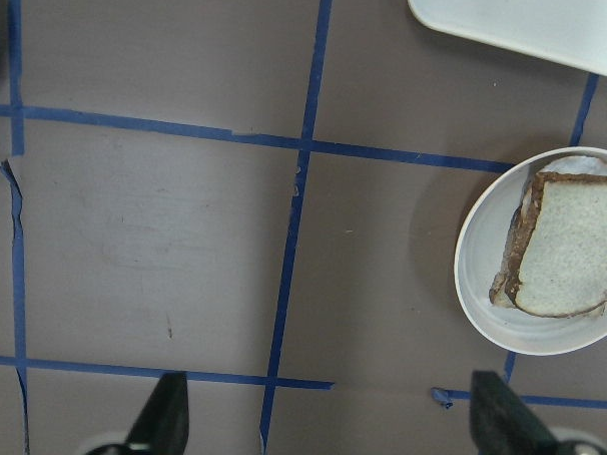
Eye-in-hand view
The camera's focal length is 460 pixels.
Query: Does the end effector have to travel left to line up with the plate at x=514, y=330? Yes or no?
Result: no
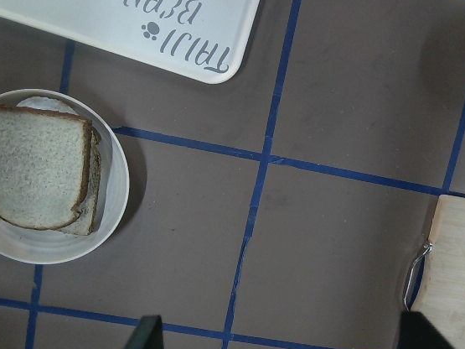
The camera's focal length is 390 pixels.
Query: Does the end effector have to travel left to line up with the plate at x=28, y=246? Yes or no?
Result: yes
